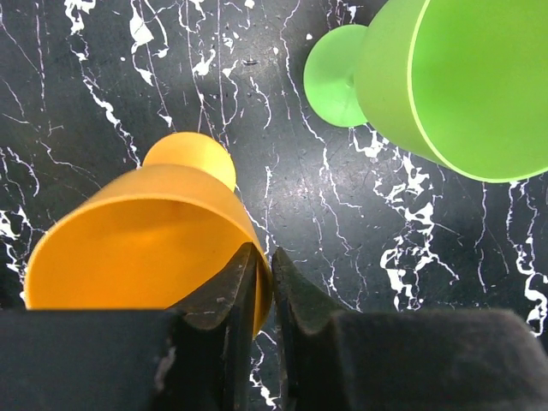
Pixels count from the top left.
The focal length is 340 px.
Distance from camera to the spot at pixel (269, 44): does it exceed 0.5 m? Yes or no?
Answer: No.
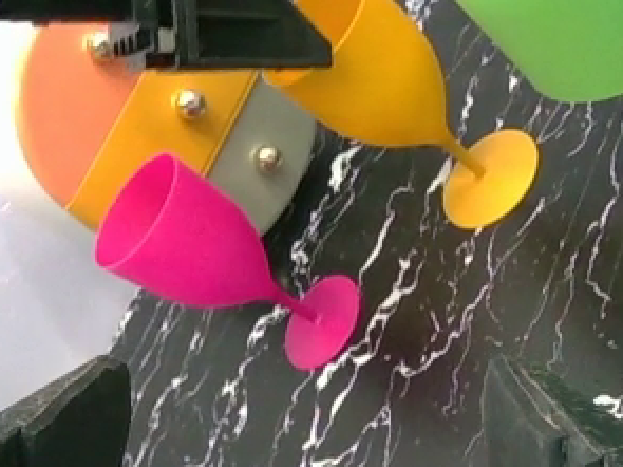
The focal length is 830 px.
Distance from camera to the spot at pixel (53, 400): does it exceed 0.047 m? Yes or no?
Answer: Yes.
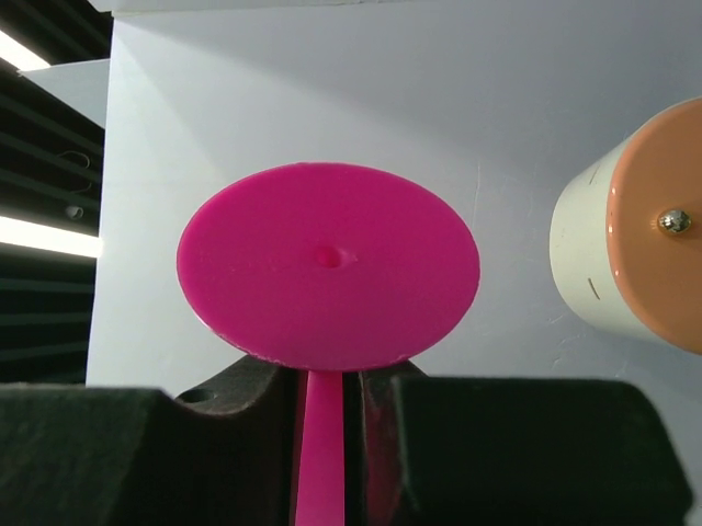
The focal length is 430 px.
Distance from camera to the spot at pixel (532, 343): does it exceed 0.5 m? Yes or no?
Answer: Yes.
